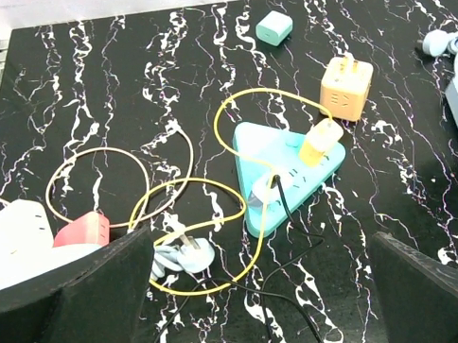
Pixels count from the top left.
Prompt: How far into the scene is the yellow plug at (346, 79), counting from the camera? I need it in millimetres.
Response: about 462 millimetres

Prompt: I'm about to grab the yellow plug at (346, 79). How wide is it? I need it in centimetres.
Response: about 5.8 centimetres

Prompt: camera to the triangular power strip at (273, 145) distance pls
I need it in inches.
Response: about 17.0 inches

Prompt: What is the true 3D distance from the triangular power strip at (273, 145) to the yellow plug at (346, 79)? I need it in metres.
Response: about 0.131 metres

